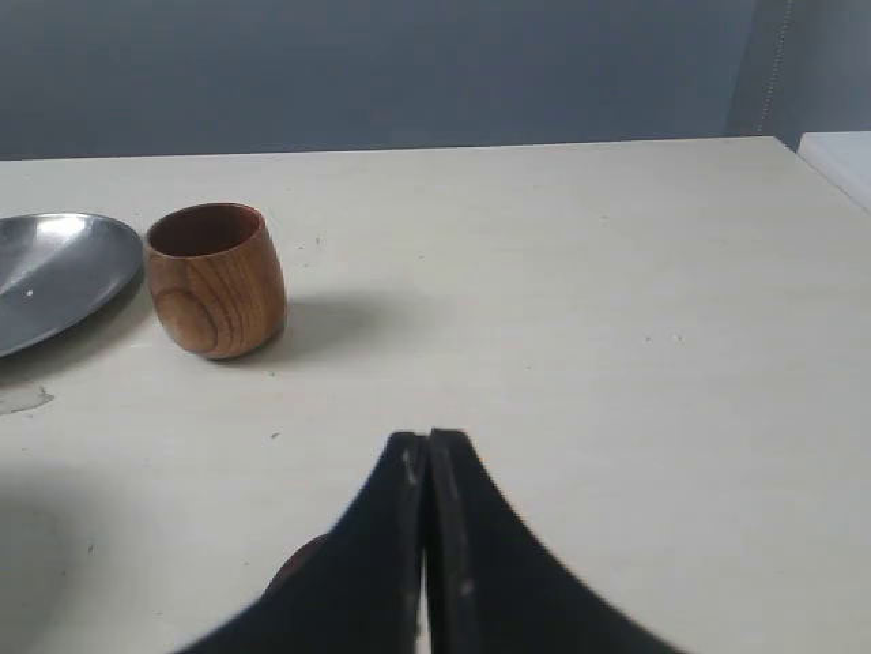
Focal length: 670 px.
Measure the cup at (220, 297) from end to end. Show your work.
Physical span ≈ 9.3 cm
Endpoints: (193, 205), (237, 354)
Span in pixels = √((237 - 193)² + (354 - 205)²) = 155 px
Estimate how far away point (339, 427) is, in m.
0.358
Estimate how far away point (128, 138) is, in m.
0.881
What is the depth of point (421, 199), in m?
0.571
